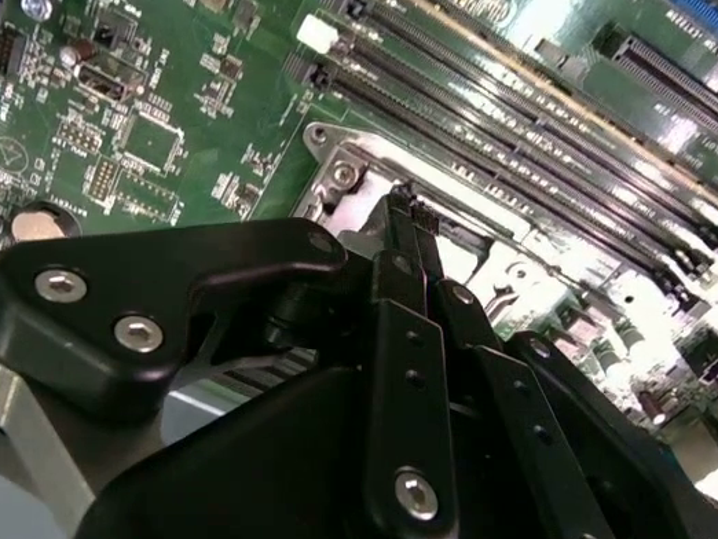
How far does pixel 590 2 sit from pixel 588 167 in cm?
4.8

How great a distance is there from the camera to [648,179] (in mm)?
171

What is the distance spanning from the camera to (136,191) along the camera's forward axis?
18.2cm

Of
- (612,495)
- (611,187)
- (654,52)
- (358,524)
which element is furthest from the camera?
(611,187)

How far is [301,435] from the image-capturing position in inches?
2.92

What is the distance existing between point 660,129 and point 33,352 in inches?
6.84

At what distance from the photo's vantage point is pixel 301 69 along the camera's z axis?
0.465 ft

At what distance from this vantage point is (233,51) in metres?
0.158

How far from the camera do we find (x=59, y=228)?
0.182 metres

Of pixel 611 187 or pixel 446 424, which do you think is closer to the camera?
pixel 446 424

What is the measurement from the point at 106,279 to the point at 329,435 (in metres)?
0.038

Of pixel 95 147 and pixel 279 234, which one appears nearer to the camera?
pixel 279 234

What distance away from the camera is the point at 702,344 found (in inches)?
8.12

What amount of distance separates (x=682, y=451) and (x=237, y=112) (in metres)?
0.212

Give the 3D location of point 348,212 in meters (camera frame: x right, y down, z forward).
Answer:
(-0.003, -0.018, 0.175)

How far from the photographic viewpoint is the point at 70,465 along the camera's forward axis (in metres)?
0.064

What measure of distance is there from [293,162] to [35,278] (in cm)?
11.2

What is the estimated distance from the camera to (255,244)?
0.101m

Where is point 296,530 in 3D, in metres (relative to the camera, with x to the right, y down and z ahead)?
(-0.007, 0.030, 0.062)

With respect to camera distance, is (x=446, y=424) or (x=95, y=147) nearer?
(x=446, y=424)

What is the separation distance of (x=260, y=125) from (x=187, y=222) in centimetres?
4.4

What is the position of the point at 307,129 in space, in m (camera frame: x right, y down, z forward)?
(-0.016, -0.043, 0.168)

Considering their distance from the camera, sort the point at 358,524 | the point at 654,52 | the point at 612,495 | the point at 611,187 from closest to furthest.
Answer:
1. the point at 358,524
2. the point at 612,495
3. the point at 654,52
4. the point at 611,187
